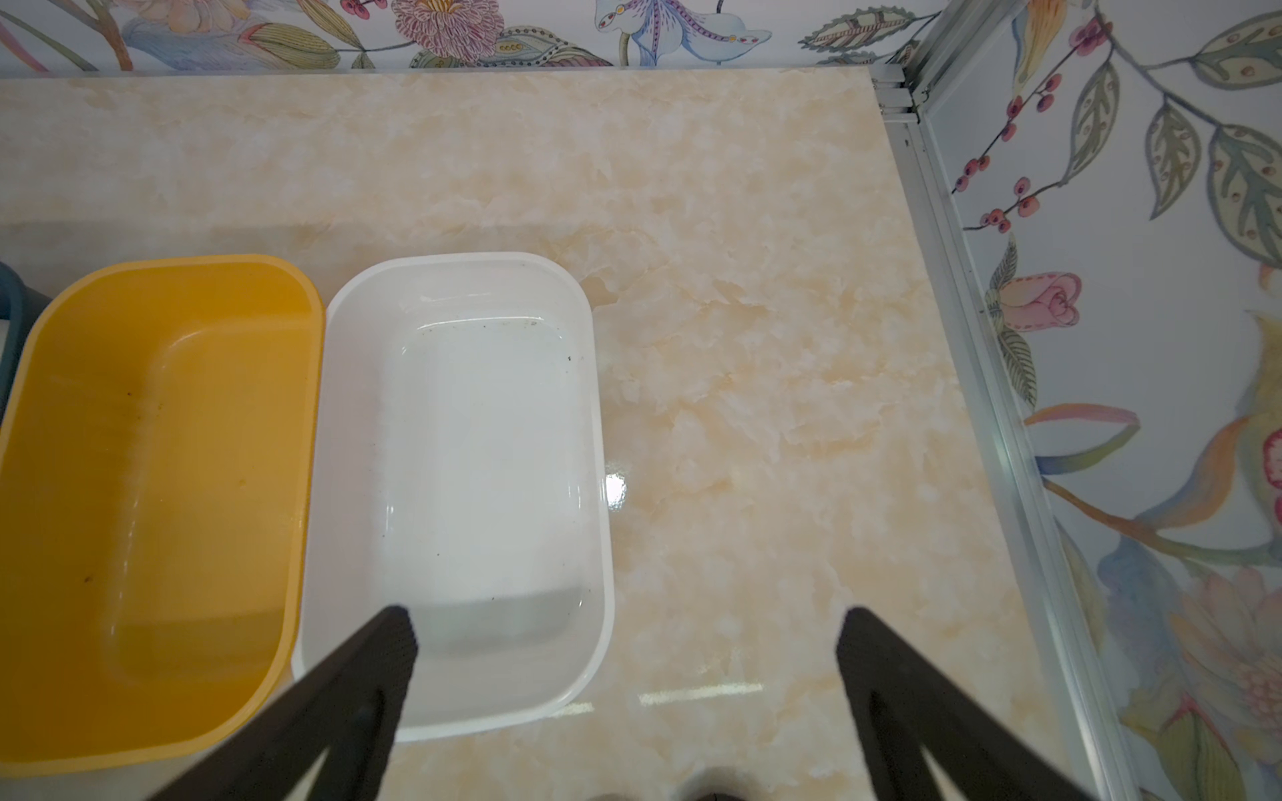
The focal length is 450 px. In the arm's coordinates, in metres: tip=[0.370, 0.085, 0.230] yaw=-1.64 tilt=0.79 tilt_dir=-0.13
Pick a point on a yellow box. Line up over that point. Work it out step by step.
Yellow box: pixel (173, 266)
Where the gripper would land: (609, 583)
Error right in the image ≈ -0.269 m
Error up in the image ≈ 0.163 m
Image right, in the arm's axes = (cos(yaw), sin(yaw)) = (cos(-1.64), sin(-1.64)) = (-0.069, -0.998)
Image up, in the arm's axes = (-sin(yaw), cos(yaw)) = (0.998, -0.069)
Move = error right × image right + error up × image up = -0.269 × (-0.069, -0.998) + 0.163 × (0.998, -0.069) = (0.181, 0.257) m
Target = tip + move = (0.370, 0.085) + (0.181, 0.257) = (0.551, 0.342) m
Distance to move = √(0.181² + 0.257²) = 0.314 m
Lined up before the move (within 0.02 m)? 0.314 ≥ 0.02, so no
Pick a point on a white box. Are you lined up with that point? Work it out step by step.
White box: pixel (459, 259)
Where the gripper would land: (609, 583)
Error right in the image ≈ -0.101 m
Error up in the image ≈ 0.177 m
Image right, in the arm's axes = (cos(yaw), sin(yaw)) = (cos(-1.64), sin(-1.64)) = (-0.069, -0.998)
Image up, in the arm's axes = (-sin(yaw), cos(yaw)) = (0.998, -0.069)
Move = error right × image right + error up × image up = -0.101 × (-0.069, -0.998) + 0.177 × (0.998, -0.069) = (0.184, 0.089) m
Target = tip + move = (0.370, 0.085) + (0.184, 0.089) = (0.554, 0.174) m
Distance to move = √(0.184² + 0.089²) = 0.204 m
Lined up (within 0.02 m)? 0.204 ≥ 0.02, so no
